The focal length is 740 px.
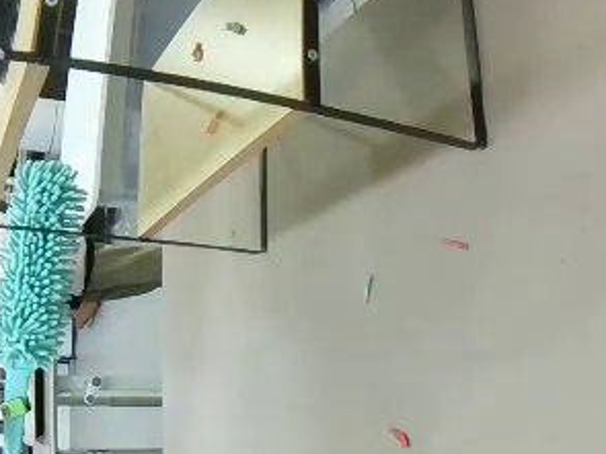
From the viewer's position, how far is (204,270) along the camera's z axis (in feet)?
3.592

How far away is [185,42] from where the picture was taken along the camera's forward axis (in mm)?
750

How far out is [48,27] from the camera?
424 mm

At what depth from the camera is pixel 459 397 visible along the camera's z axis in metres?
0.563

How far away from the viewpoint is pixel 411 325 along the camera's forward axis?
0.629 meters

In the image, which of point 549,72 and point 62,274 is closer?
point 549,72

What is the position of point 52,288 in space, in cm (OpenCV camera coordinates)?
(-32.6, 7.4, 92.1)

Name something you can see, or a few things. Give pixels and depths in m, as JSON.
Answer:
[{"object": "duster", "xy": [38, 288], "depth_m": 0.914}, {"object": "shelf", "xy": [231, 52], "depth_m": 0.622}]

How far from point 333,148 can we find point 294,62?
0.918 ft

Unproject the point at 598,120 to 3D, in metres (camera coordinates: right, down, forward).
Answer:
(0.197, -0.076, 0.469)

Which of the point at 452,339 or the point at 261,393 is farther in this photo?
the point at 261,393

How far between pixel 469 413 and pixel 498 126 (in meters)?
0.225

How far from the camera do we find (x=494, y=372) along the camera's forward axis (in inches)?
20.90

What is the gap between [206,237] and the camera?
1.092 metres

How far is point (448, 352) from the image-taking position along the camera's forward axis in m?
0.581

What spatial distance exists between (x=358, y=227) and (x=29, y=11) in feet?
1.254

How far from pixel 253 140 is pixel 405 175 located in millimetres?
165

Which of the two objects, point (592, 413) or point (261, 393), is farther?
point (261, 393)
